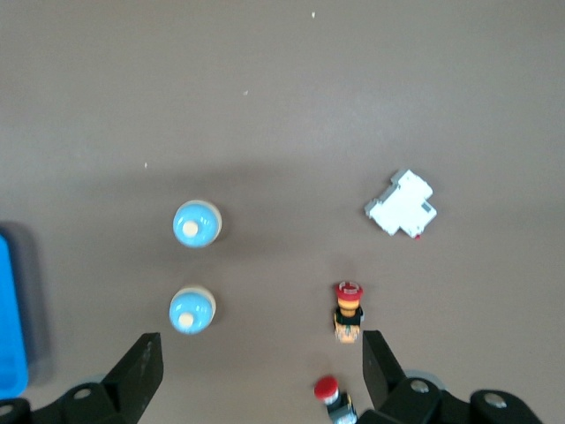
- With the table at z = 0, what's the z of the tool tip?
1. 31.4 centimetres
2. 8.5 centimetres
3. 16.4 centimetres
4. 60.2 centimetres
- 1
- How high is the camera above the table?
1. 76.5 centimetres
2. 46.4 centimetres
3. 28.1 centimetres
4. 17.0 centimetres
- 2
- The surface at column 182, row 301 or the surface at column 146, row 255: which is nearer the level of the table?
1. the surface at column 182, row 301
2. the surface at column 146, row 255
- 2
